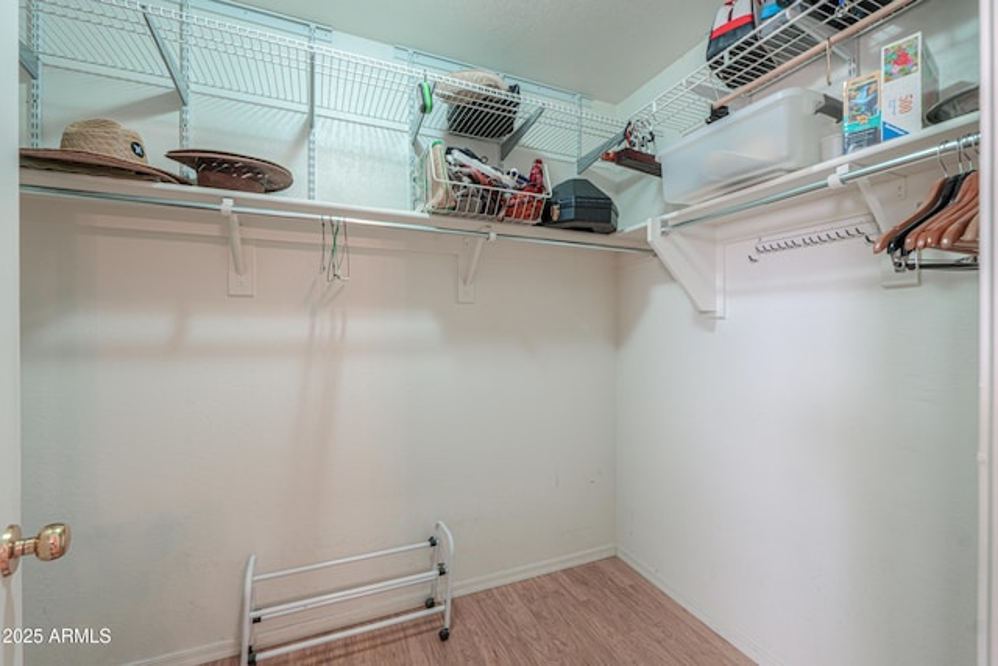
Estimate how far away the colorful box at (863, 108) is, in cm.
110.9
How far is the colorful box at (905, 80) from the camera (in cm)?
102.8
